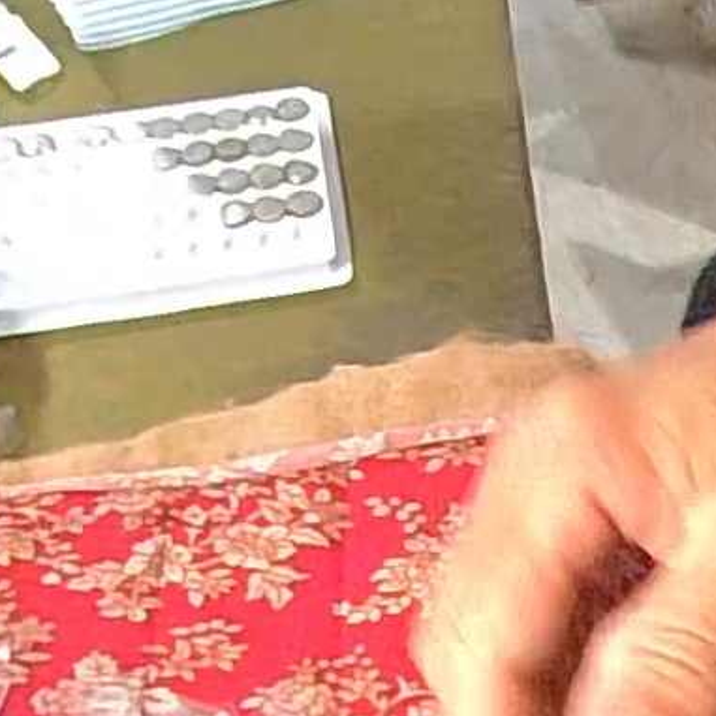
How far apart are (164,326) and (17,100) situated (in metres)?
0.13

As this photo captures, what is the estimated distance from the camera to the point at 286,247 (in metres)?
0.38

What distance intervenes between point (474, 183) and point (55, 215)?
14.8 centimetres

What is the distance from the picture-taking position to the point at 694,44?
1.73m

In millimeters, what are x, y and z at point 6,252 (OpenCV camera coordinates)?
(-118, -36, 391)

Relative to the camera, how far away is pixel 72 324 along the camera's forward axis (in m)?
0.38

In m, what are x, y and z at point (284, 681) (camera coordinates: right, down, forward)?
(-0.019, 0.085, 0.295)

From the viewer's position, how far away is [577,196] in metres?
1.39

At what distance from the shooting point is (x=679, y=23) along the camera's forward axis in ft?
5.63

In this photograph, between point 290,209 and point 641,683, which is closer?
point 641,683

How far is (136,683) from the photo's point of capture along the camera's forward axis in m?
0.30

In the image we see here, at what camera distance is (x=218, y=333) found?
0.37 metres

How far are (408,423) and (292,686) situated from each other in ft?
0.27

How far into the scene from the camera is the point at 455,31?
0.45 m

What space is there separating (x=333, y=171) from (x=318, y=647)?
0.577 feet

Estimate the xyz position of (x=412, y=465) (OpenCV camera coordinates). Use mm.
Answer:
(16, 31, 323)

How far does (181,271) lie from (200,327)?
2.3 centimetres

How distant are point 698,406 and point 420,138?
231 millimetres

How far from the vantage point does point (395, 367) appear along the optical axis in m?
0.34
